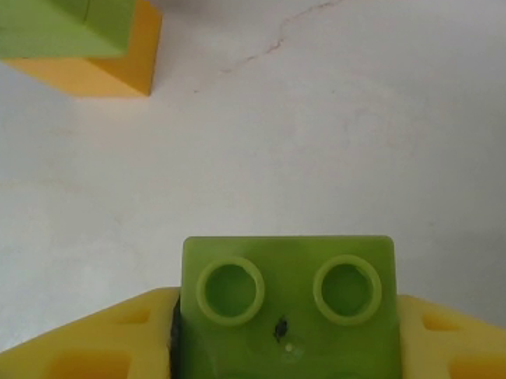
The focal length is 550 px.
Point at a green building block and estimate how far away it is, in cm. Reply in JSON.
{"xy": [291, 368], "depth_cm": 7.5}
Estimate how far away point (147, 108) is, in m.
0.189
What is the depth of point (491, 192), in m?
0.150
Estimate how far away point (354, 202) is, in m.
0.160
